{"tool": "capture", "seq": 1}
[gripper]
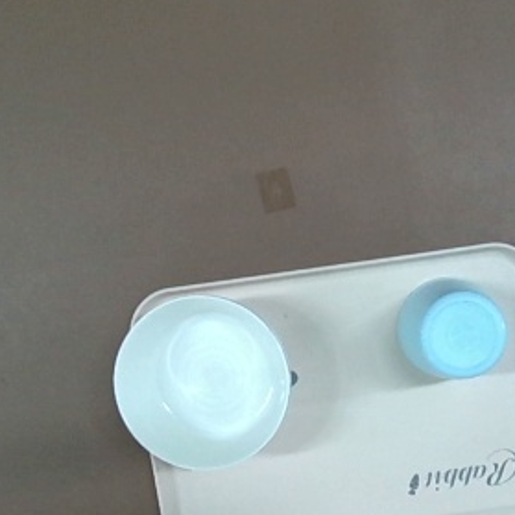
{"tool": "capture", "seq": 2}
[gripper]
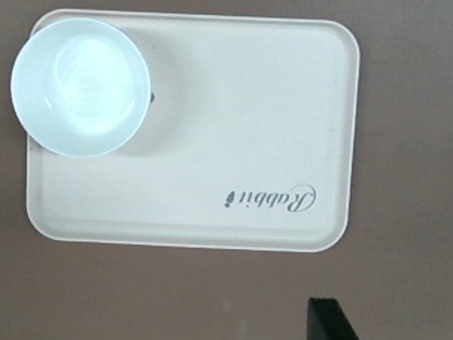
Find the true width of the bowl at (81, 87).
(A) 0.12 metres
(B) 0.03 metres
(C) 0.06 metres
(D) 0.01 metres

A

